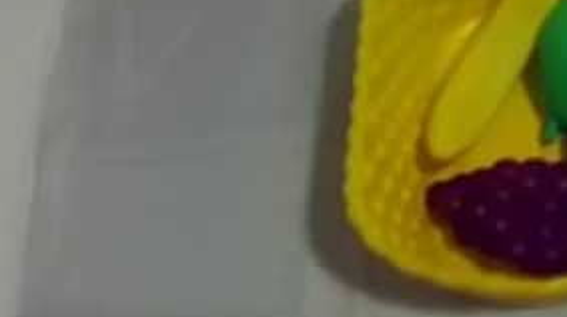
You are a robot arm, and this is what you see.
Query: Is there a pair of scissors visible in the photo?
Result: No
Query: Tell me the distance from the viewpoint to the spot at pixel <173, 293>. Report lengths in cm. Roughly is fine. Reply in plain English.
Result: That's 52 cm.
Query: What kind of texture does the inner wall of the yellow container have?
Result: A woven, basket-like texture
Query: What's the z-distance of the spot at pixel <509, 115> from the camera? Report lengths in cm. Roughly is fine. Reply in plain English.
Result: That's 48 cm.
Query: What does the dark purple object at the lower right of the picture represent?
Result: A bunch of grapes
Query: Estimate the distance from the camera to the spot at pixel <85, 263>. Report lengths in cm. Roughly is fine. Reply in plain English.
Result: Somewhere near 54 cm.
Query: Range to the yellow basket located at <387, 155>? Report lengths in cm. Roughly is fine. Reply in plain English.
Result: 43 cm.
